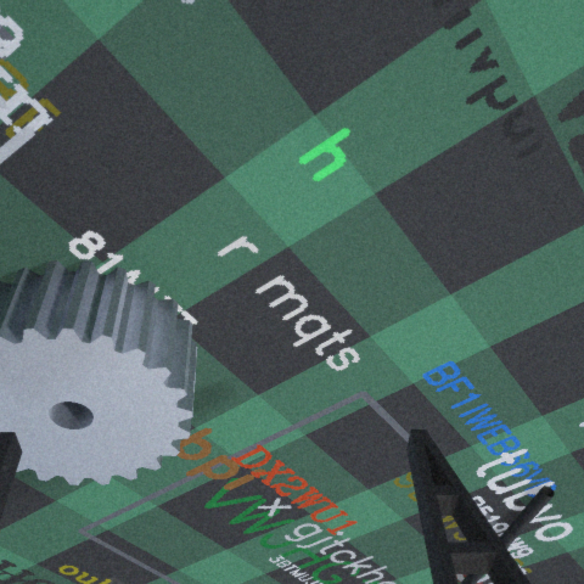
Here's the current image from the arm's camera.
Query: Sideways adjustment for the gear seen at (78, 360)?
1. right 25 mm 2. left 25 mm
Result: 2. left 25 mm
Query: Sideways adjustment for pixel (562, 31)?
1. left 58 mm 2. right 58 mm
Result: 2. right 58 mm
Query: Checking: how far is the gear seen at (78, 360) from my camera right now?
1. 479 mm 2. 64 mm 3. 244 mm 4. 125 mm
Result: 4. 125 mm
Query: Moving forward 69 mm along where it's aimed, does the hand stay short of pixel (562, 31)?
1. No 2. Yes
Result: 1. No
